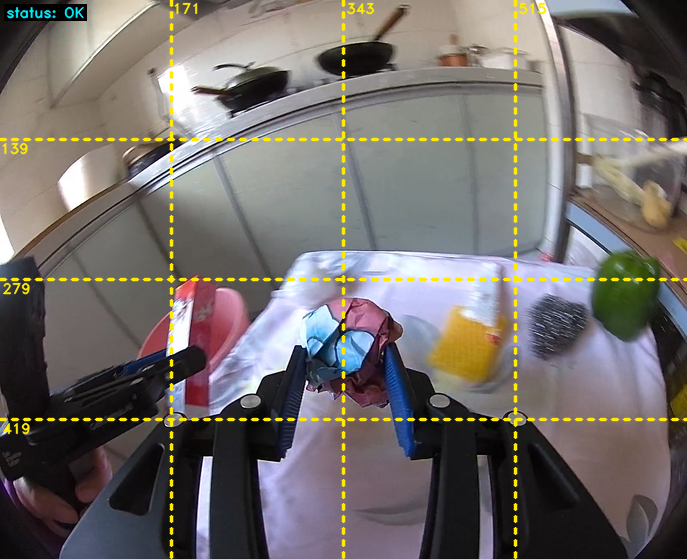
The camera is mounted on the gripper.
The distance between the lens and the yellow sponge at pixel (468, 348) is 8 inches.
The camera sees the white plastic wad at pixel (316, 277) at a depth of 13 inches.
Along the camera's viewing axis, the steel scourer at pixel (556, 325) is 7 inches out.
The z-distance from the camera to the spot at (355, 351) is 4 inches.
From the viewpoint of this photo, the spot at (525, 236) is 36 inches away.
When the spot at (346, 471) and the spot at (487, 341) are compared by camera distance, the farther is the spot at (487, 341).
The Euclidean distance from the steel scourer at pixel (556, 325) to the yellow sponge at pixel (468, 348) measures 3 inches.
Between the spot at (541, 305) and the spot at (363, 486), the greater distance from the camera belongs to the spot at (541, 305).
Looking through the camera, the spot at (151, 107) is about 36 inches away.
